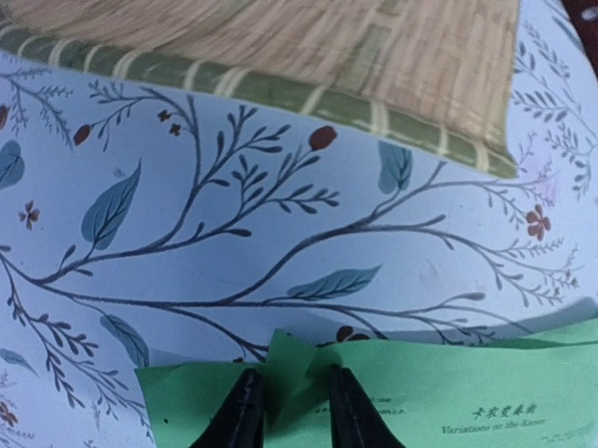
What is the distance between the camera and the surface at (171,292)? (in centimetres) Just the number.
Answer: 9.5
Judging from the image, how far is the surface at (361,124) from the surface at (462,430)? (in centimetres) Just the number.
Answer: 12.0
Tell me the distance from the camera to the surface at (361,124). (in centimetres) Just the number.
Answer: 6.4
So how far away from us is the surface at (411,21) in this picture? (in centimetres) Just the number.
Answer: 7.8
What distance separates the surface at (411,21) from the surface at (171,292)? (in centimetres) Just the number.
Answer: 11.2
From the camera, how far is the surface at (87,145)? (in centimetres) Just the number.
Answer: 9.4
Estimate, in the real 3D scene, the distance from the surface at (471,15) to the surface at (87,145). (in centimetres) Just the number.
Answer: 13.7
